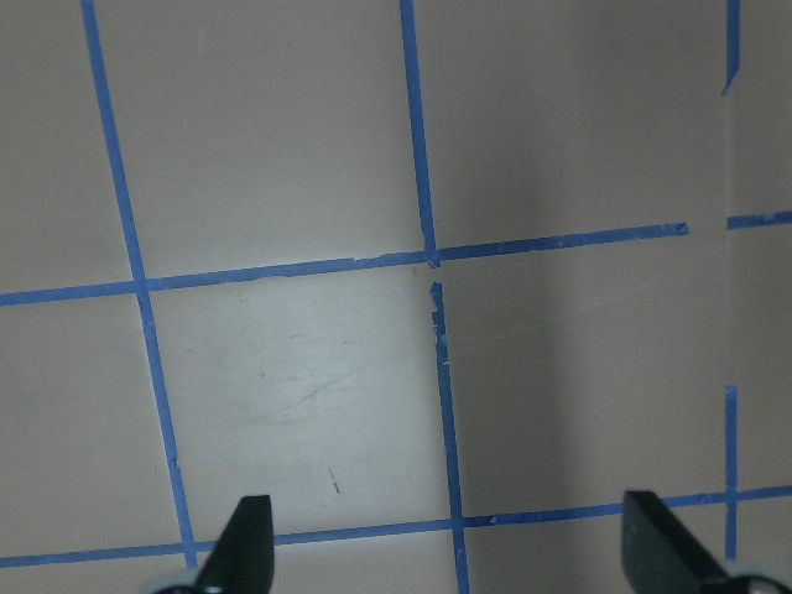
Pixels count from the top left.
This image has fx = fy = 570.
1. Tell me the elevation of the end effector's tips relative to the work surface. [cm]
31.4 cm
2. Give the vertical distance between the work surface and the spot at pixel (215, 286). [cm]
0.0 cm
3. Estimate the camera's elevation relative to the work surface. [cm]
46.1 cm
